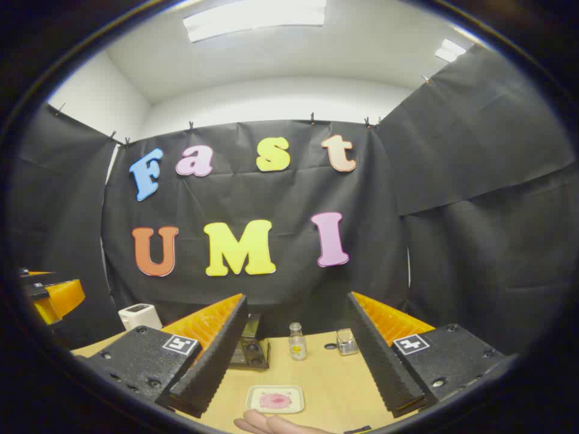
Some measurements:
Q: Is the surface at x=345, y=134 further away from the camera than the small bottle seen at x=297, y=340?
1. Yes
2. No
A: 1
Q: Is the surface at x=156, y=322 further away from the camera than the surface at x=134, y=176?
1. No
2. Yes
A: 1
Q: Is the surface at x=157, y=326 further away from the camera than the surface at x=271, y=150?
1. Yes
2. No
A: 2
